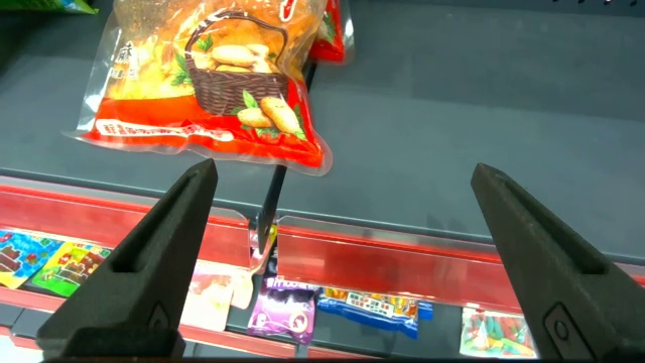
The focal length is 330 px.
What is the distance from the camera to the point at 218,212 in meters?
0.202

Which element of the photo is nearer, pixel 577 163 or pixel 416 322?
pixel 577 163

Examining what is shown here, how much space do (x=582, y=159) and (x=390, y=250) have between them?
0.160m

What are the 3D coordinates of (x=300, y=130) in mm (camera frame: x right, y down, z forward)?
(-14, -36, 214)

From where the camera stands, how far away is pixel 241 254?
8.52 inches

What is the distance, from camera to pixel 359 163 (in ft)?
0.739

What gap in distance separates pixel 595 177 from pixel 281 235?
215mm

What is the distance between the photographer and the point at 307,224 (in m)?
0.199

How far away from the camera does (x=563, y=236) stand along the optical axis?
0.289 feet

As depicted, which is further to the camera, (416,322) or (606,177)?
(416,322)

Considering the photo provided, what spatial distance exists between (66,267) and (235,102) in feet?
2.076

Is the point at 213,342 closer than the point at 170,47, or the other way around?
the point at 170,47

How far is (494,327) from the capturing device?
520mm

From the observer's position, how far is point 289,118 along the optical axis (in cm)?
21.1

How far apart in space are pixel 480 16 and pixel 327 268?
31.8 cm

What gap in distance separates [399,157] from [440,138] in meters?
0.038

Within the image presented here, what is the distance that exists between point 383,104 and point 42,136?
25.7 centimetres

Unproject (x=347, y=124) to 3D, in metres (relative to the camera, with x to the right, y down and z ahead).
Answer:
(0.019, -0.046, 0.247)

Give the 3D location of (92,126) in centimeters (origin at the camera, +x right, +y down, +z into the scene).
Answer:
(-16.8, -4.4, 23.9)

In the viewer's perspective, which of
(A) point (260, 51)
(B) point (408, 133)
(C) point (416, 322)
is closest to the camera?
(A) point (260, 51)

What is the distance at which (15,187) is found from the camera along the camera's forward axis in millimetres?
218

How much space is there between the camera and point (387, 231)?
195 millimetres

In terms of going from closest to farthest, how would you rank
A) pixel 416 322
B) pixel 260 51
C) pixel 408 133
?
pixel 260 51, pixel 408 133, pixel 416 322
